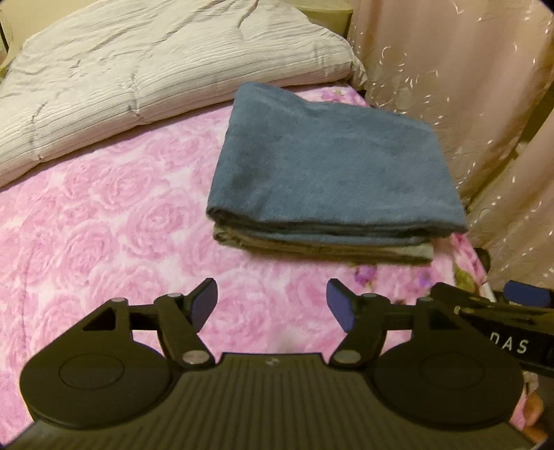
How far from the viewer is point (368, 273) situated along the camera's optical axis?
0.968 feet

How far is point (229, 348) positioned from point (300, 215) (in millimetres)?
165

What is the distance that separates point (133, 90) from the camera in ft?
1.32

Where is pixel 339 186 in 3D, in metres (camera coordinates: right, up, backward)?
(0.076, 0.041, -0.294)

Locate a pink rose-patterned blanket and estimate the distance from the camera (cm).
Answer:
[104, 215], 35.5 cm

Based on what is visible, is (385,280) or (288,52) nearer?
(385,280)

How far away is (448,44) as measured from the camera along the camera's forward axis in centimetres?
60.0

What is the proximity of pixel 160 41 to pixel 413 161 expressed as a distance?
68.2cm

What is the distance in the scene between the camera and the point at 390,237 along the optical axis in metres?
0.27

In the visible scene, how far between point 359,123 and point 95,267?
43.7 cm

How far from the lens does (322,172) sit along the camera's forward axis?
1.001 feet

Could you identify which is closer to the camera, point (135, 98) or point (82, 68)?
point (135, 98)

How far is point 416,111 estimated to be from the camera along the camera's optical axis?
93.4cm

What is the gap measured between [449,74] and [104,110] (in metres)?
1.06

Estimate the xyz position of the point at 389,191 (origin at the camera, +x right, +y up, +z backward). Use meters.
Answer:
(0.139, 0.037, -0.293)

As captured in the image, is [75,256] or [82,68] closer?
[75,256]

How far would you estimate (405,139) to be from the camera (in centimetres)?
33.1

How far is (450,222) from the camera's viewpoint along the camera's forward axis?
259 mm
